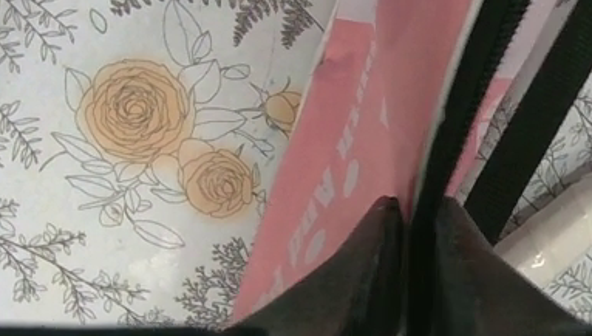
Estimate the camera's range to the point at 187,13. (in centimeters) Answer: roughly 26.1 cm
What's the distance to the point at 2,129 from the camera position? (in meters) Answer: roughly 0.267 m
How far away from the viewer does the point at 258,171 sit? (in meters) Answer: roughly 0.273 m
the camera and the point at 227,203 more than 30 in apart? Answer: no
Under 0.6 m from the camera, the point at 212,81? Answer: yes
